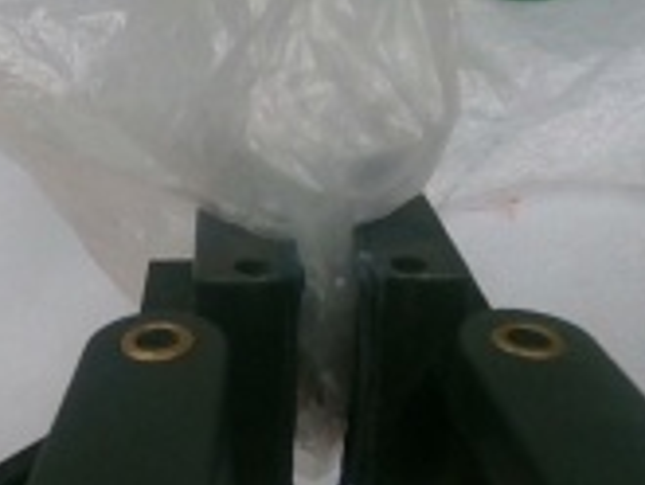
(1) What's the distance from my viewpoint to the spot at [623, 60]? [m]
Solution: 0.210 metres or so.
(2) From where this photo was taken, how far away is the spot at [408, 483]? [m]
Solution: Depth: 0.094 metres.
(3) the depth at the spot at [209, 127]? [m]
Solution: The camera is 0.105 metres from the spot at [209, 127].
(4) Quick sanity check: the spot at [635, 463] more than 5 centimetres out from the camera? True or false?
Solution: true
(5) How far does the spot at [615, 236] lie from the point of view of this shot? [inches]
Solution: Depth: 7.2 inches.
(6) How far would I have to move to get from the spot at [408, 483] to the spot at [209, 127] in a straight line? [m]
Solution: Close to 0.049 metres.
